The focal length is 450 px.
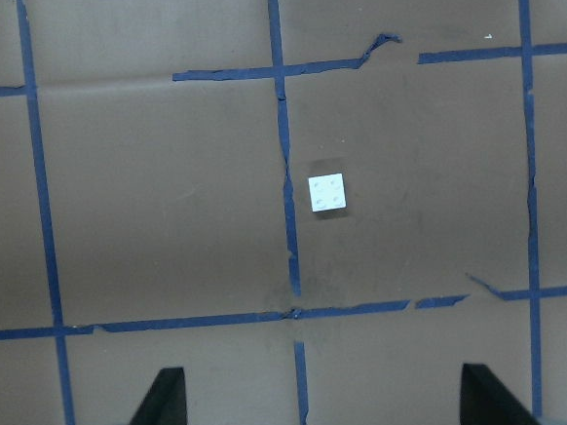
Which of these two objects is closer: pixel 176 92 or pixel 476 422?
pixel 476 422

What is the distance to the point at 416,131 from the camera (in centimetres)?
43.8

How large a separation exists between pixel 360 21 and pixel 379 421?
40.0cm

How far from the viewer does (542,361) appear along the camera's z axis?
1.494ft

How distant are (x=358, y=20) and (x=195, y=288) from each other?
306 millimetres

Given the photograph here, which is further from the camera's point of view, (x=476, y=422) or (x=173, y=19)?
(x=173, y=19)

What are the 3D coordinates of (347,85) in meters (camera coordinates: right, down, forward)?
(0.062, -0.123, 0.435)

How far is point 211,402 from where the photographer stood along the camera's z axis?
0.463 meters

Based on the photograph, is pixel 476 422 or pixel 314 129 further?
pixel 314 129

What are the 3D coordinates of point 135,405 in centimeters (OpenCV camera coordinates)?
(-15.1, 19.7, 46.4)

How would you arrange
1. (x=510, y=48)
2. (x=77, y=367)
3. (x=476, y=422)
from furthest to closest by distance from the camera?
1. (x=77, y=367)
2. (x=510, y=48)
3. (x=476, y=422)

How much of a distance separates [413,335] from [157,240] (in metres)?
0.275

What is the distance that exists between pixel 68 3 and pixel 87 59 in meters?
0.056

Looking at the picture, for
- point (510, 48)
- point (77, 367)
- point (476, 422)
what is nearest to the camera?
point (476, 422)

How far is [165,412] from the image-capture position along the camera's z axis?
0.122 m

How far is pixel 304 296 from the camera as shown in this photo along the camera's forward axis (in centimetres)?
45.2

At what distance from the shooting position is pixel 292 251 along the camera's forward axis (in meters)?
0.449

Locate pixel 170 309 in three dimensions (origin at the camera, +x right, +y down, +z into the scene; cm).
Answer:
(-11.3, 9.7, 45.5)

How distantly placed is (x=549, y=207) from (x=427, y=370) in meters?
0.205

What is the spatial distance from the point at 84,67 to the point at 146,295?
9.08 inches

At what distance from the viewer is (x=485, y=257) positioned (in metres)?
0.447

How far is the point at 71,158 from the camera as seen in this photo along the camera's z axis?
1.457ft

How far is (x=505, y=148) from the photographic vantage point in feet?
1.437
